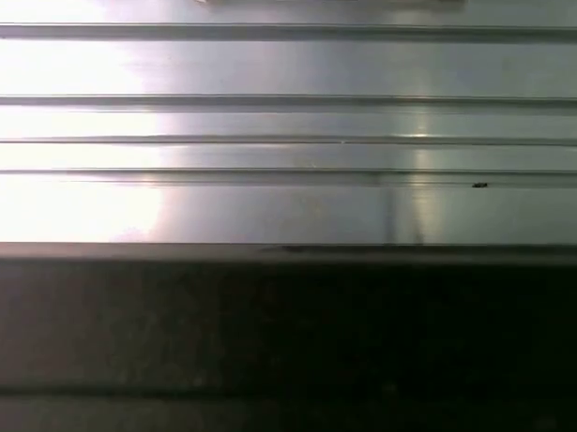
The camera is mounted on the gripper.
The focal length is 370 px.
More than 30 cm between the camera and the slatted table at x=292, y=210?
no
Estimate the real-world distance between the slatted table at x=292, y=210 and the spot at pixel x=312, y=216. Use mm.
around 12 mm
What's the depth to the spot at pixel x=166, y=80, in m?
around 0.202 m
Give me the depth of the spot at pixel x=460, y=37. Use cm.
around 20.4 cm
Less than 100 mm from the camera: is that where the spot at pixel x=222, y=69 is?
no
